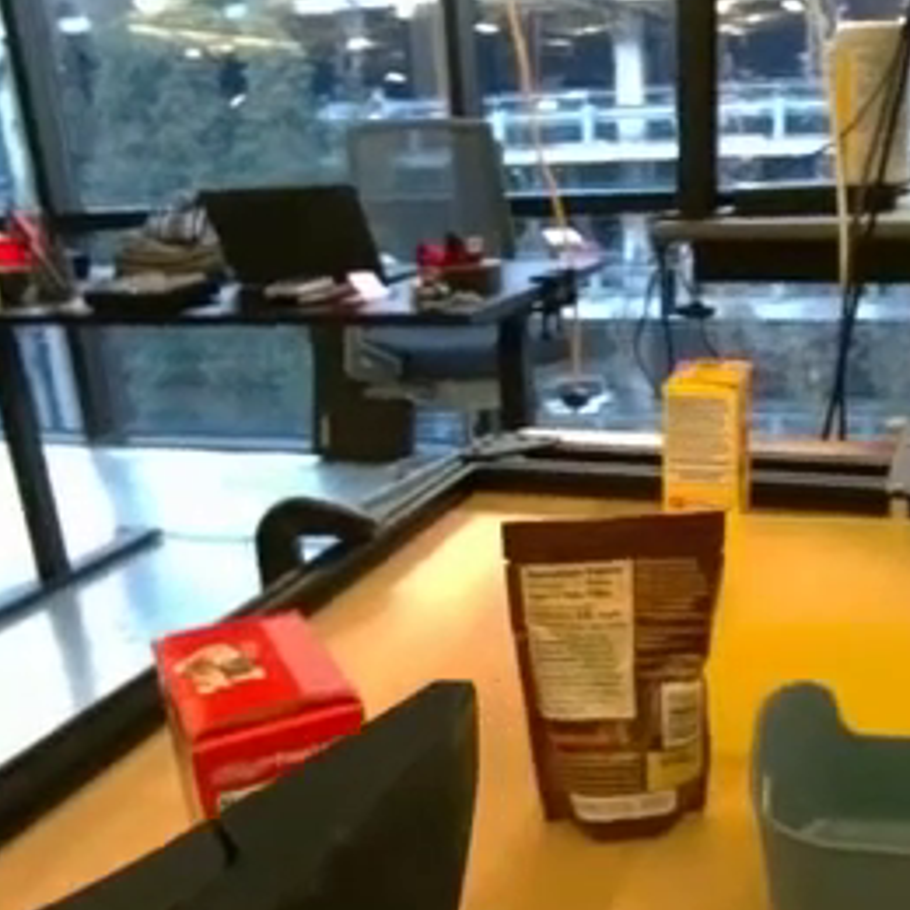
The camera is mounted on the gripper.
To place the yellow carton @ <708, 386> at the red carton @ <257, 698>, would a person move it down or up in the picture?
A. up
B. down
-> B.
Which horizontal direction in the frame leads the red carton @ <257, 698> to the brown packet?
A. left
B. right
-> B.
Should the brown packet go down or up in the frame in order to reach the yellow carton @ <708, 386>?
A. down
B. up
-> B.
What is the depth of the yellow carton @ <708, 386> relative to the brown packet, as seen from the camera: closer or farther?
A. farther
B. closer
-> A.
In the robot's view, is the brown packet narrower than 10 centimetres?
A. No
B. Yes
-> B.
